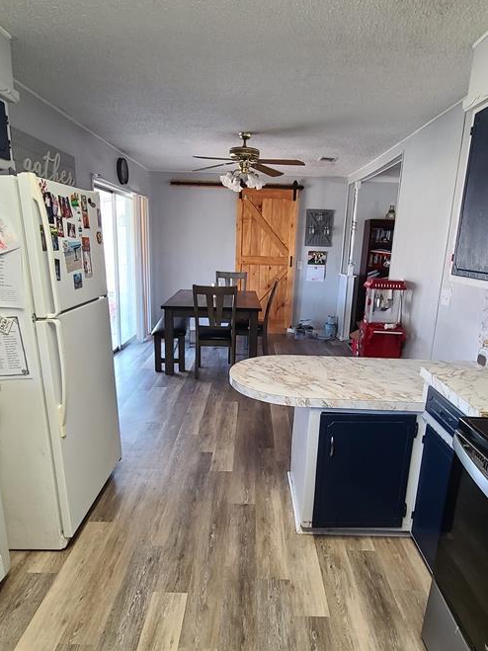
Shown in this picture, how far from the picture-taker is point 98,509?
2208mm

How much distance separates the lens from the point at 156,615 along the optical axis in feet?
5.10

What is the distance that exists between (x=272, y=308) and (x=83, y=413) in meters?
4.69

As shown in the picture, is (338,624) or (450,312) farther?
(450,312)

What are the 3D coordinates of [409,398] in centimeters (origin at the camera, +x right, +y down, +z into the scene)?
(76, 34, 181)

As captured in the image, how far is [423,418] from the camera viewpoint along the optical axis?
183 centimetres

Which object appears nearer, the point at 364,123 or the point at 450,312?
the point at 450,312

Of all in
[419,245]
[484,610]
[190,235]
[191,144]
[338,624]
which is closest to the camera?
[484,610]

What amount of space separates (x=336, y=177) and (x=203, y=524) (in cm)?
550

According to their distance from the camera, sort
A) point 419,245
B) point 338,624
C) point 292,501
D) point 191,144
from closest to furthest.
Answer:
point 338,624 → point 292,501 → point 419,245 → point 191,144

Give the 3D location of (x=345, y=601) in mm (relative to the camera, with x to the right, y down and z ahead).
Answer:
(434, 1182, 1640)

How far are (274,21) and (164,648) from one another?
2619 mm

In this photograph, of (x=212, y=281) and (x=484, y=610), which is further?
(x=212, y=281)

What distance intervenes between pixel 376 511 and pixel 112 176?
427 cm

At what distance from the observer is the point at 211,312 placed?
13.5ft

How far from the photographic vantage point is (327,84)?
2535mm

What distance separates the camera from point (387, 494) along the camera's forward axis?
6.34 feet

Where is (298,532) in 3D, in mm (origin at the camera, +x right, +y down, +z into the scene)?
(288, 1089, 2026)

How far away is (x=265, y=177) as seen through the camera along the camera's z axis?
623 cm

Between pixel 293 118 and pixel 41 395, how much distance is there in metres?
2.80

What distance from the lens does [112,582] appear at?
67.5 inches

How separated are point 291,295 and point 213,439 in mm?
3853

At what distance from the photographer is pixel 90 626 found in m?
1.51
